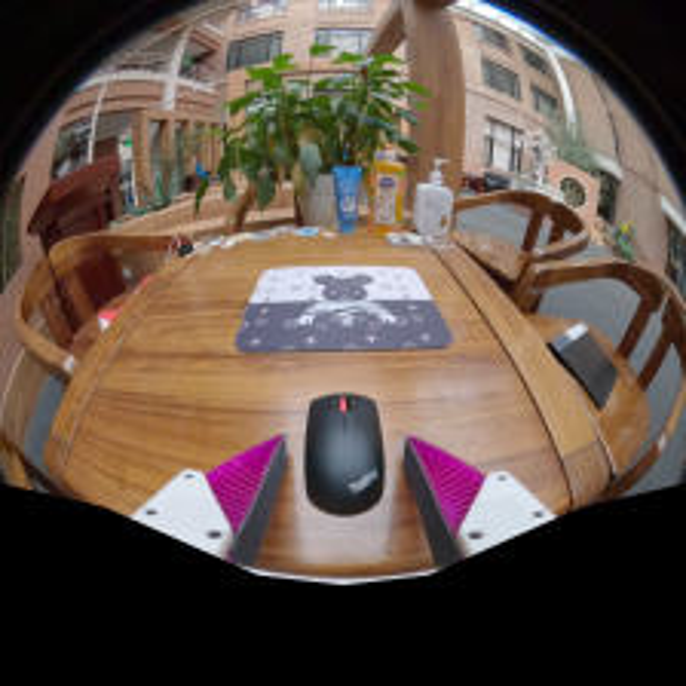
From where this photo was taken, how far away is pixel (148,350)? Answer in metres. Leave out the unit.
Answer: 0.281
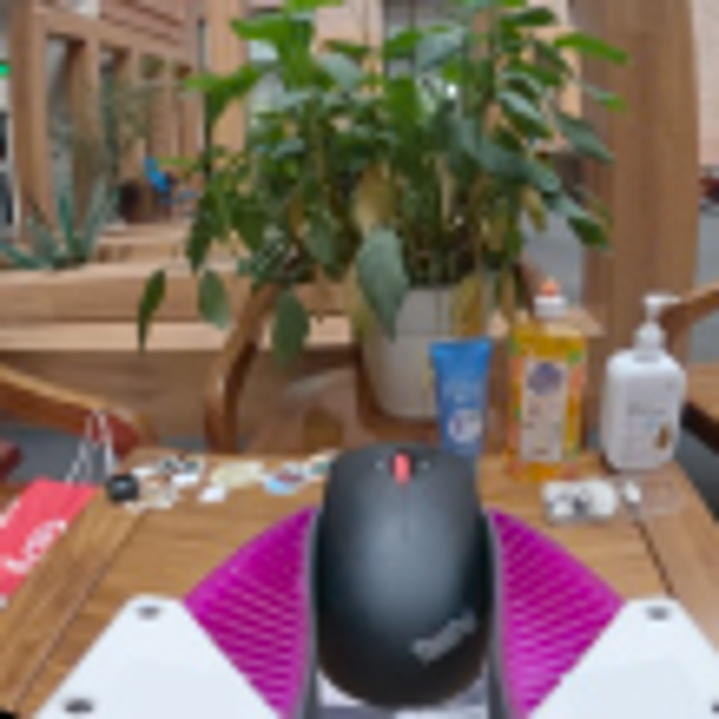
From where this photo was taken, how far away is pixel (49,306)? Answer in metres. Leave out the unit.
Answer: 2.353
